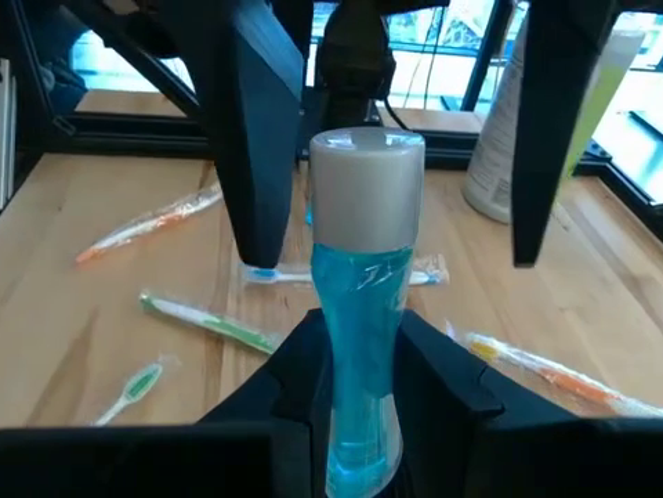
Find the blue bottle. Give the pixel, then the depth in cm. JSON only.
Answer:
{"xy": [361, 346], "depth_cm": 9.6}

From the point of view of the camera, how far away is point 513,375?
361mm

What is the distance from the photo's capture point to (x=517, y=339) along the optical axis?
39.2 cm

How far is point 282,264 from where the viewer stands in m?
0.423

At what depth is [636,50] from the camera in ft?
1.304

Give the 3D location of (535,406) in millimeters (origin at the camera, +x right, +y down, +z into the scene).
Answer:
(28, 22, 62)

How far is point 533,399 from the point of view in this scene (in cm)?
6.5

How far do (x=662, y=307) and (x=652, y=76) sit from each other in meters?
3.709

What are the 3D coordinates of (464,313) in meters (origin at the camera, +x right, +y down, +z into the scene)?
(0.120, 0.058, 0.408)

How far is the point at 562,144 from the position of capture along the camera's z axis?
7.9cm

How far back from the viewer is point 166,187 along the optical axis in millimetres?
494

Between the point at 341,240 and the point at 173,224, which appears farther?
the point at 173,224

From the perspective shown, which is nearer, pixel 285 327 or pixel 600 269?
pixel 285 327

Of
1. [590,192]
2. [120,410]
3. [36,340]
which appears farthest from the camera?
[590,192]

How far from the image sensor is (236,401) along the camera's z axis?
63 millimetres

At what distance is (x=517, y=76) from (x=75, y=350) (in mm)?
460

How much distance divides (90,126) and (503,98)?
481 mm

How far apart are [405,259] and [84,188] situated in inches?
18.86
